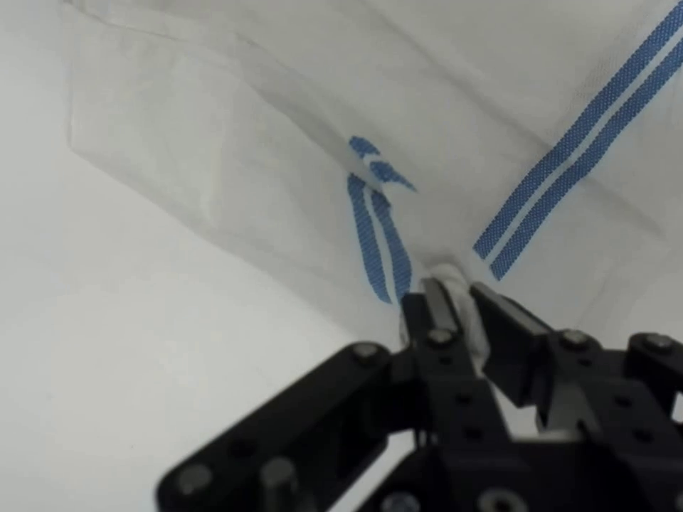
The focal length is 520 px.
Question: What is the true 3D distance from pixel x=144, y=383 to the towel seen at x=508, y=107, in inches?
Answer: around 12.7 inches

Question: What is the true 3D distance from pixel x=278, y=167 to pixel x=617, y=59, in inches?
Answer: around 7.9 inches

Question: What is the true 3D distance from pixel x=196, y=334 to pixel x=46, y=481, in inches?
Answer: around 8.2 inches

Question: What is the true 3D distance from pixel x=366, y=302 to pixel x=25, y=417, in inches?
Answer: around 11.9 inches

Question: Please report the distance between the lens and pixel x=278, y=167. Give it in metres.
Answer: around 0.326 metres

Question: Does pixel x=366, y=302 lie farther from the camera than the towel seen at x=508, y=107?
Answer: yes

